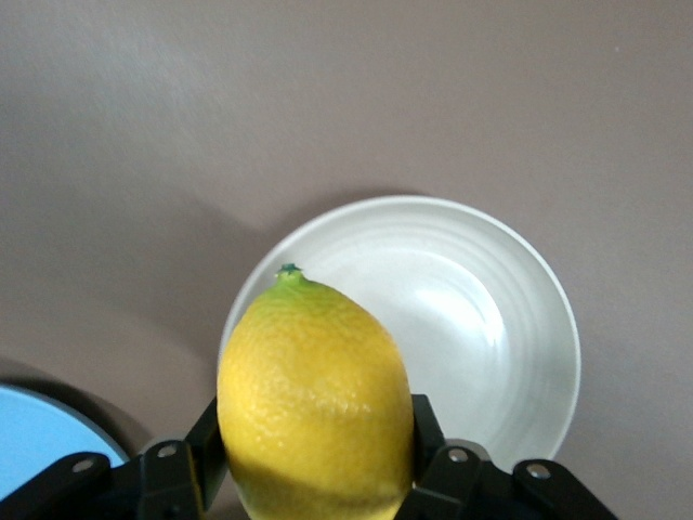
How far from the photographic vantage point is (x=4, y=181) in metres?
0.223

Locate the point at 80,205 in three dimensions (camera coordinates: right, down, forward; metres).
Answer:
(-0.147, -0.032, 0.227)

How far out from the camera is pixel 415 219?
0.225 metres

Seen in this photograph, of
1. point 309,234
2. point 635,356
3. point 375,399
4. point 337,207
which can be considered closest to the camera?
point 375,399

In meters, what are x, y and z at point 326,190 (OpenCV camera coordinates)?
(-0.013, -0.042, 0.234)

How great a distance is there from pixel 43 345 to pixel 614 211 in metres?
0.339

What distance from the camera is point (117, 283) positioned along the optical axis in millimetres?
233

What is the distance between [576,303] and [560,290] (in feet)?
0.109

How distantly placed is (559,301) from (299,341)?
171 mm

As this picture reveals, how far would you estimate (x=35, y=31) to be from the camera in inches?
8.43

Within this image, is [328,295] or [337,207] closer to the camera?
[328,295]

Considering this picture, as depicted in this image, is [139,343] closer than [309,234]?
No

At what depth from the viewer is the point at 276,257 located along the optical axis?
8.38 inches

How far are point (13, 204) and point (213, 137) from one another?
11.4cm

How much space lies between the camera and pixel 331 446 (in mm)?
113

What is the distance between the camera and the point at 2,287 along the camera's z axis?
0.230 meters

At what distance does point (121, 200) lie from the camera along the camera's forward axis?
0.228 m
